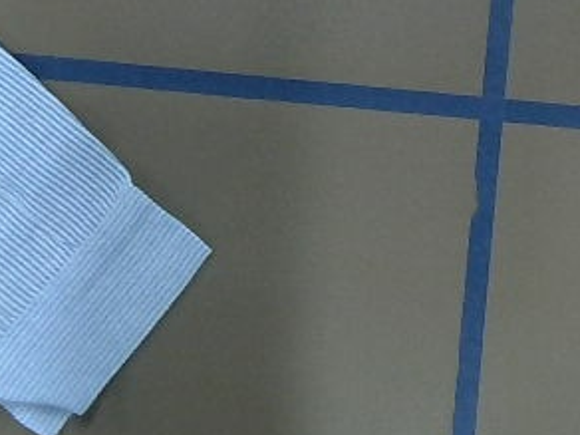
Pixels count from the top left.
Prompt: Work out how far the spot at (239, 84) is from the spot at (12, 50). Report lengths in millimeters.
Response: My estimate is 97 mm.

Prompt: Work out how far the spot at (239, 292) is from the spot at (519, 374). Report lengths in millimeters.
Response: My estimate is 124 mm.

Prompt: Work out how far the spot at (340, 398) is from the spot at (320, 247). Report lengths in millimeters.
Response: My estimate is 64 mm.

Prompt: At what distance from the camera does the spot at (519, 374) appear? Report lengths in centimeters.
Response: The spot at (519, 374) sits about 38.4 cm away.

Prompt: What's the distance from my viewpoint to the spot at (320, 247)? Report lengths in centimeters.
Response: The depth is 39.3 cm.

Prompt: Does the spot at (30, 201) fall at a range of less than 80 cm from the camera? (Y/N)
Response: Y.

